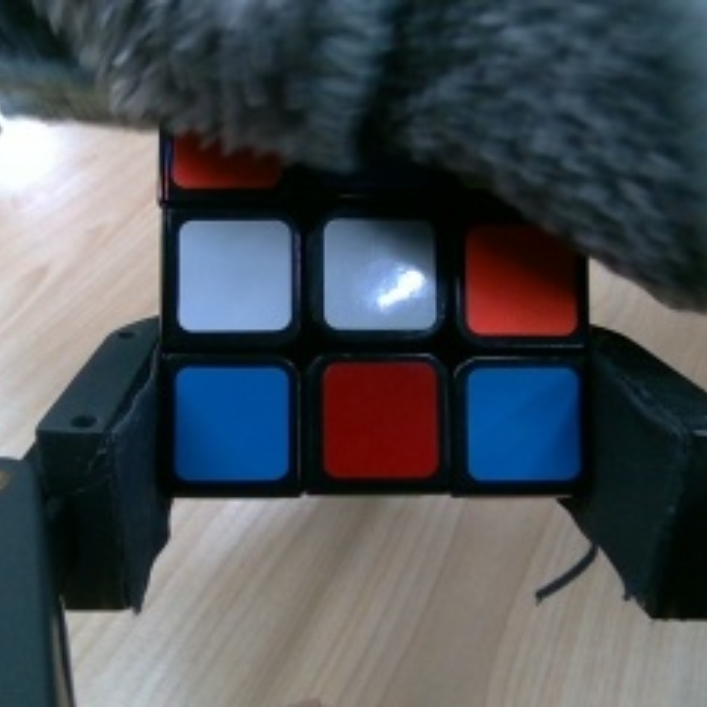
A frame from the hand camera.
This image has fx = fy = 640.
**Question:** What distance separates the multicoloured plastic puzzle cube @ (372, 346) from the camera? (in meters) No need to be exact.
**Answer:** 0.09 m.

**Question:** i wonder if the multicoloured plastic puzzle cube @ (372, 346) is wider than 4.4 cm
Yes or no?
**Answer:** Yes.

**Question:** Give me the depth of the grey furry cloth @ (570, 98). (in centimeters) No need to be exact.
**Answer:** Looks like 8 cm.

